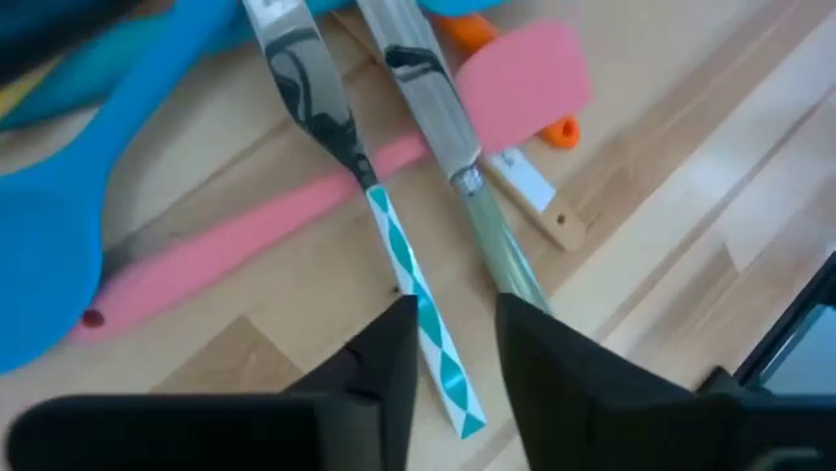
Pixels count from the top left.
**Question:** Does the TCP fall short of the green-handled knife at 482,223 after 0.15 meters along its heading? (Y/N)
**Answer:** N

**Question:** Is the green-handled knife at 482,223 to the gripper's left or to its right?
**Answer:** right

